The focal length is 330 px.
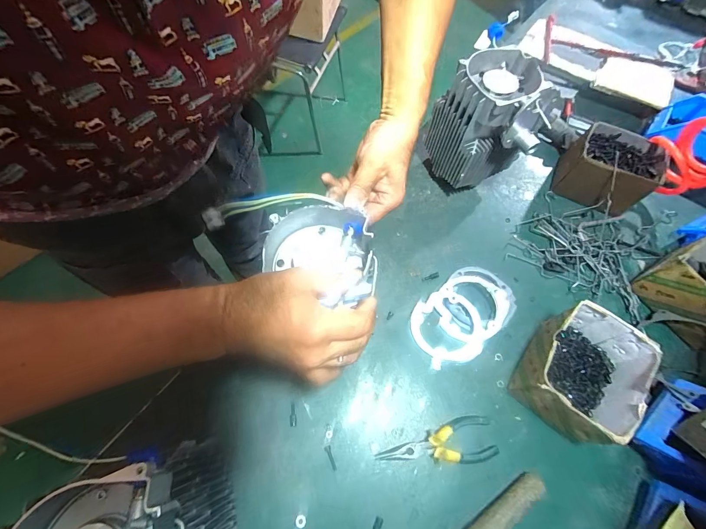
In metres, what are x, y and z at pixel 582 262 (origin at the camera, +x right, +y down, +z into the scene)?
(0.400, -0.004, 0.574)

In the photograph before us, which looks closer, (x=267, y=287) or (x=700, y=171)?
(x=267, y=287)

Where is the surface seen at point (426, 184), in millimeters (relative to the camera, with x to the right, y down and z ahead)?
(142, -155, 637)

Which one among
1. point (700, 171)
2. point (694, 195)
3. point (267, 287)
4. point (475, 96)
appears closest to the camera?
point (267, 287)

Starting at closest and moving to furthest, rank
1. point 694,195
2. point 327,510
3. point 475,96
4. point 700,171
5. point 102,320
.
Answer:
point 102,320 < point 327,510 < point 475,96 < point 700,171 < point 694,195

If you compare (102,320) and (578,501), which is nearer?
(102,320)

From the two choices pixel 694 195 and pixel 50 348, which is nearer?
pixel 50 348

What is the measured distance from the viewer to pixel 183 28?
0.18m

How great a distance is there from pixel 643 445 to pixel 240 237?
0.86 m

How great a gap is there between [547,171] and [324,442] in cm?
65.0

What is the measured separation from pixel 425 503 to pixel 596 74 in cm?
89.7

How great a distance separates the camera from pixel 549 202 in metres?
0.63

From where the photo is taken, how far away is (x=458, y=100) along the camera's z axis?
494 millimetres

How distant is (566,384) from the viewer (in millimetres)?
464

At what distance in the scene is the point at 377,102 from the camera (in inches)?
73.62

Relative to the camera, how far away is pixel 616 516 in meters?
0.42

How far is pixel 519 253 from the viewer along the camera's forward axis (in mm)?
588

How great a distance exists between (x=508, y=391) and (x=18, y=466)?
4.730 ft

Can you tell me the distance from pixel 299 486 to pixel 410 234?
0.42 metres

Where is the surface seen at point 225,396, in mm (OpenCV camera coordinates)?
(-179, 185, 463)

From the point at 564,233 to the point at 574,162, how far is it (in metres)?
0.13

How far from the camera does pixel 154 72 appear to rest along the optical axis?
0.18 m

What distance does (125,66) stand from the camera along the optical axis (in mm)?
164
